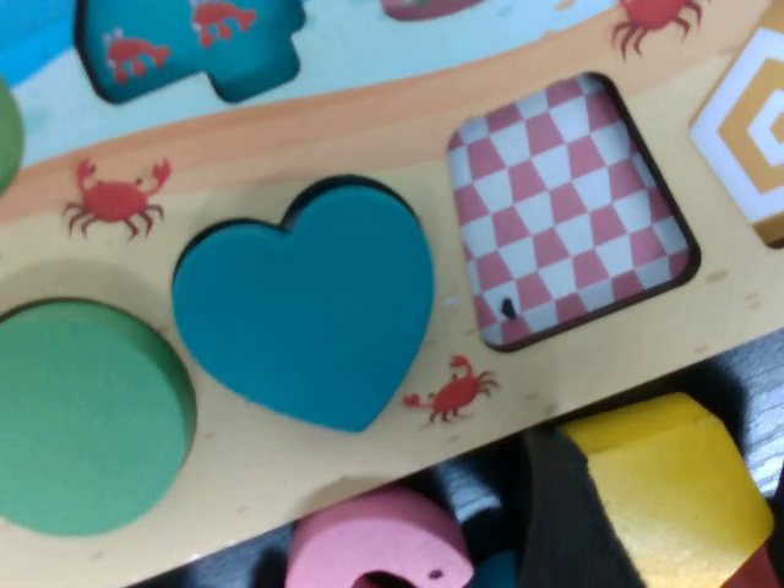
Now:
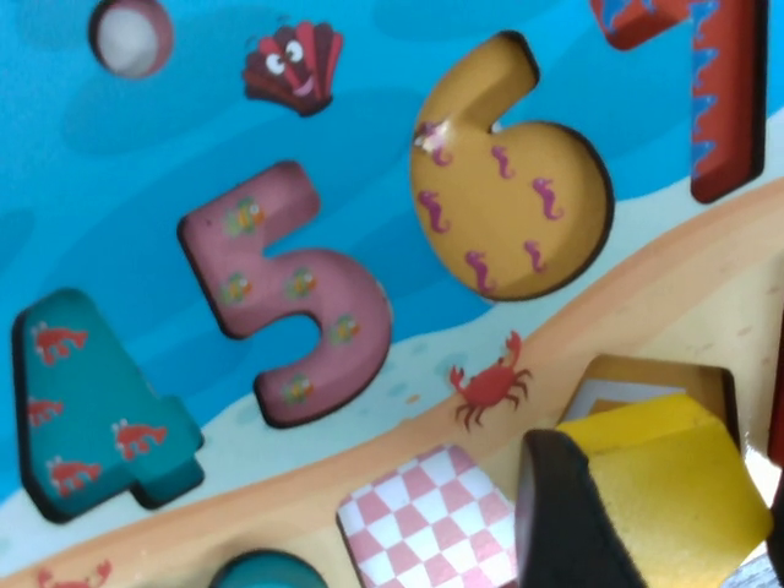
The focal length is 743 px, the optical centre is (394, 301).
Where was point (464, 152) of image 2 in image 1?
out of view
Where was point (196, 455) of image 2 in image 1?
[293, 38]
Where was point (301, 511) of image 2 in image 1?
[409, 135]
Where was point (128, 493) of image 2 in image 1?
[203, 75]
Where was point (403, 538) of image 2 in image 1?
[514, 202]
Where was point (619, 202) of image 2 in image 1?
out of view
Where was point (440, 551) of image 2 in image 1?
[553, 225]
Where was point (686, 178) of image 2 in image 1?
out of view
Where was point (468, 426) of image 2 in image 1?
[624, 55]
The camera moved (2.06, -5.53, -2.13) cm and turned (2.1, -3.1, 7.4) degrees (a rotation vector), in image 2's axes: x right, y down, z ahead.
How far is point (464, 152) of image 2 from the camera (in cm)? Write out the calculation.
Match in image 1: out of view, so can't triangulate
Depth ≈ 11.7 cm
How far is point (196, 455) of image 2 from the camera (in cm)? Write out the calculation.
Match in image 1: (293, 38)
Lens distortion: small
With the camera's turn undone = (293, 38) rotated by (-2.1, 3.1, -7.4) degrees = (304, 82)
Shift in y = 82 − 455 = -373 px
Pixels from centre = 82 − 301 = -219 px
Depth = (focal length × move down − pixels from centre × move ahead) ÷ shift = (743 × (-5.53) − (-219) × (-2.13)) ÷ (-373) = (-4108.79 − 466.47) ÷ (-373) = -4575.26 ÷ (-373) = 12.3 cm
